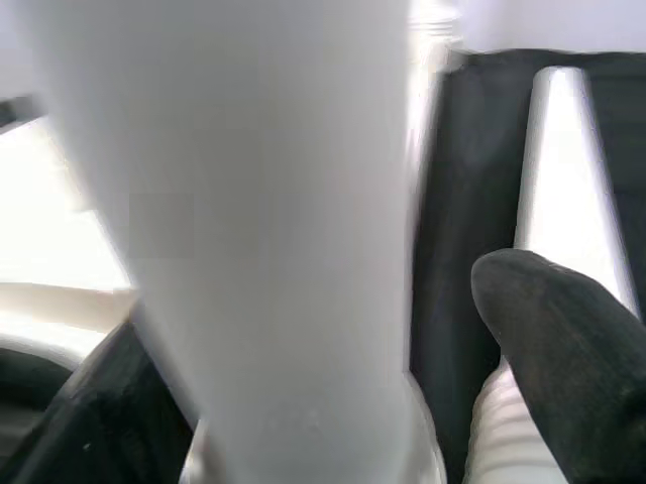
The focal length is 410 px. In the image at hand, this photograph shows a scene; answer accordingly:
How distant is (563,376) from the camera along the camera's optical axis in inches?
2.52

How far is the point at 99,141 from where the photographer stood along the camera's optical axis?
2.29 inches

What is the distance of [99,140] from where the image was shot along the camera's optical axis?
5.8cm

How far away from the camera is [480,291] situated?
0.09 meters

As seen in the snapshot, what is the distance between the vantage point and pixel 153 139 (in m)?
0.06

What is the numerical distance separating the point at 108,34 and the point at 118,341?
46mm

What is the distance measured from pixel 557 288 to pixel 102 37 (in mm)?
82

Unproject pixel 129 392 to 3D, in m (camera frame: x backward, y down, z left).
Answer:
(-0.061, 0.024, 0.029)

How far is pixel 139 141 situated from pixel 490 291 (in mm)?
73

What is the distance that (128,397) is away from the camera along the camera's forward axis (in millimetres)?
60

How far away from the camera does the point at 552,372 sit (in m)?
0.07

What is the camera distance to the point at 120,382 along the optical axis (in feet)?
0.20

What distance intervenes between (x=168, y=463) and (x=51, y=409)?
0.068 ft

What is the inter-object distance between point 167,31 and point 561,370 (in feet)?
0.25

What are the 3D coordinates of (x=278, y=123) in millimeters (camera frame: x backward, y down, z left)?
(-65, -18, 7)

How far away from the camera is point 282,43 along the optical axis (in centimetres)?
5.8

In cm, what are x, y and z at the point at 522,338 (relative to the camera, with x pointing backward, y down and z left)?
(-7.3, 1.9, -3.7)
